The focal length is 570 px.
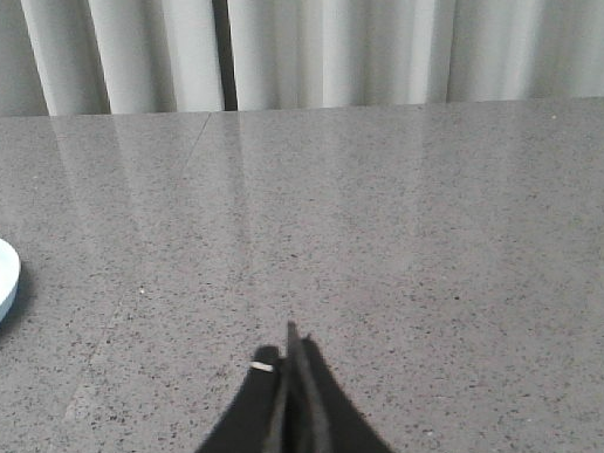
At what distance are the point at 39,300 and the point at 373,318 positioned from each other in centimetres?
23.8

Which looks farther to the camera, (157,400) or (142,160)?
(142,160)

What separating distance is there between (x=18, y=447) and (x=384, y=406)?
0.640 ft

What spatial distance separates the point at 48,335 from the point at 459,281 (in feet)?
0.93

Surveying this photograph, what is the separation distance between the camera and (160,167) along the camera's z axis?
60.9cm

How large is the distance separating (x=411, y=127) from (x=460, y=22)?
156mm

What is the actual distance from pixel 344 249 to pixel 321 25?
0.37 meters

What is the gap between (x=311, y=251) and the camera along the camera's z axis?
45.5 centimetres

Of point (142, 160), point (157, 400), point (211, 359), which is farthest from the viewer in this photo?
point (142, 160)

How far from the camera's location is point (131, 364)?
1.143 ft

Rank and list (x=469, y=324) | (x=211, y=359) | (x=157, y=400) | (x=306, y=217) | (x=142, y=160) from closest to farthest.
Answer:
(x=157, y=400)
(x=211, y=359)
(x=469, y=324)
(x=306, y=217)
(x=142, y=160)

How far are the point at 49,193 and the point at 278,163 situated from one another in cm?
23.0

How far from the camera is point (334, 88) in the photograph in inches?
29.47

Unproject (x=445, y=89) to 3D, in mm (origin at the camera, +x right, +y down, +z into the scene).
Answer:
(185, -177, 760)

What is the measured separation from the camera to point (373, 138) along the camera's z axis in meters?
0.66

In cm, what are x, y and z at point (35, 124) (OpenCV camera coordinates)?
(-34.7, -13.3, 74.4)

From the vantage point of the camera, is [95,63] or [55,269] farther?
[95,63]

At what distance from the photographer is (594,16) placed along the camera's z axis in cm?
71.9

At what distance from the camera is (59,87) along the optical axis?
75.7cm

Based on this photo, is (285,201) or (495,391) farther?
(285,201)

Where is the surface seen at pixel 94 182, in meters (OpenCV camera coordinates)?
(-0.212, -0.045, 0.582)

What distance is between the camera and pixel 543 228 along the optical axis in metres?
0.47

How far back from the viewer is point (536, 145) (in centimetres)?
62.1
